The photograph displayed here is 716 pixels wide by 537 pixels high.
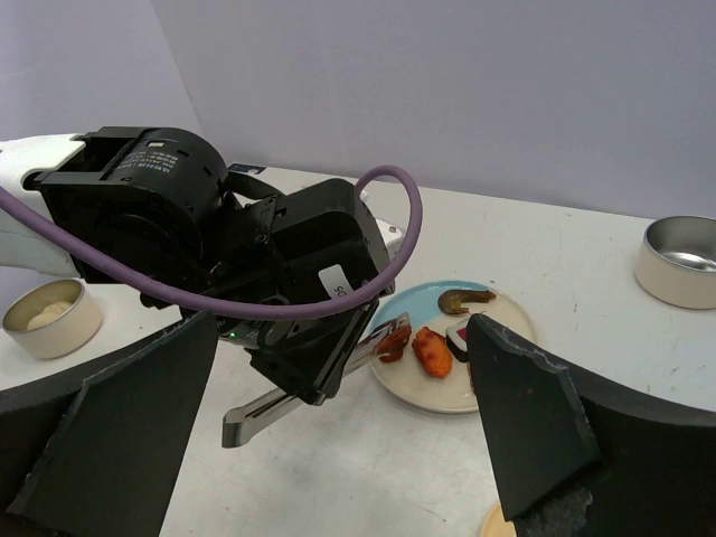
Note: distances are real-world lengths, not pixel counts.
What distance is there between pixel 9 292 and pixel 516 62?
93.1cm

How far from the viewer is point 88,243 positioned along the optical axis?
0.207 meters

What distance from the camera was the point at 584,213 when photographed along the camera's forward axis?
27.86 inches

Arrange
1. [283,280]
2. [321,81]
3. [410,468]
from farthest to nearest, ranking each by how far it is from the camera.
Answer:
[321,81]
[410,468]
[283,280]

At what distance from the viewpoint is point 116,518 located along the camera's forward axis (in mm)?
91

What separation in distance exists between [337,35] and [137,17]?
425 millimetres

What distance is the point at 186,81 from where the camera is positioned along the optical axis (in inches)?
38.41

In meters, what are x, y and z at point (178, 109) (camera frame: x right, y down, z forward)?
(-0.405, -0.374, 0.979)

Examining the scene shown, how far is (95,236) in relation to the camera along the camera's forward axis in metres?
0.200

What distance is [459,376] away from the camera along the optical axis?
50.3 cm

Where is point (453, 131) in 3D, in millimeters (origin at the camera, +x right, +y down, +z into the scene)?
(165, -249, 758)

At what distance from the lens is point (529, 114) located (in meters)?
0.678

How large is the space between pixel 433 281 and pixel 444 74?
344 millimetres

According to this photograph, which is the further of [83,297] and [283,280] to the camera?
[83,297]

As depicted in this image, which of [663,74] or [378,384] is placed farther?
[663,74]

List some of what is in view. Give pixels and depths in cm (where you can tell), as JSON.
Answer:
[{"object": "dark-edged roll", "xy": [459, 332]}, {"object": "plate", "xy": [448, 398], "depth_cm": 48.4}, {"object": "empty steel tin", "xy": [680, 258]}]

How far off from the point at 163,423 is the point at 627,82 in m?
0.698

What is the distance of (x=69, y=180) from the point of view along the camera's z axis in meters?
0.191
